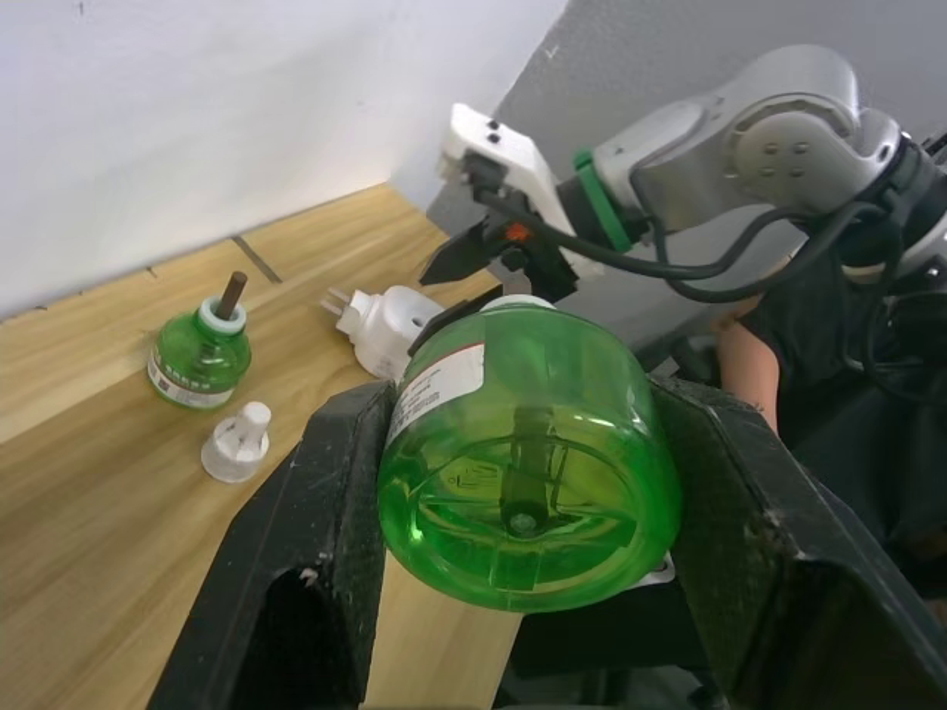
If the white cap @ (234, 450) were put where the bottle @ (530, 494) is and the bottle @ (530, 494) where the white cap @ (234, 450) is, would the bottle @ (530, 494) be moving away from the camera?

yes

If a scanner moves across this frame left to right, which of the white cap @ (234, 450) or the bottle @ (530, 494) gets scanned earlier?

the white cap

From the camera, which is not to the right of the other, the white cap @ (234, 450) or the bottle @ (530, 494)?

the white cap

